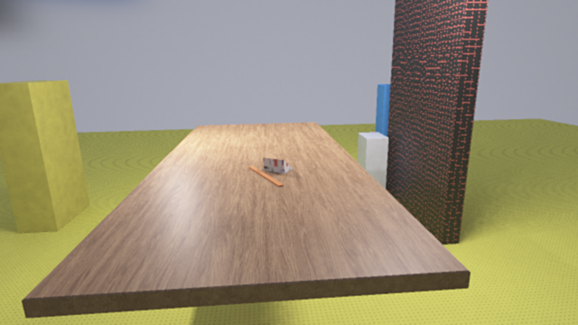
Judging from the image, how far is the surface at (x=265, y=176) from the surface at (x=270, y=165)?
approx. 60 millimeters
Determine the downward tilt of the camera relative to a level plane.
approx. 15°
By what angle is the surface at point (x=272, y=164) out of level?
approx. 90°
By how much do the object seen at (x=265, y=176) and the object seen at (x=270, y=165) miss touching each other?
approx. 13 millimeters
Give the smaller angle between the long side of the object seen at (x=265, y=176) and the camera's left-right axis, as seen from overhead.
approx. 62°
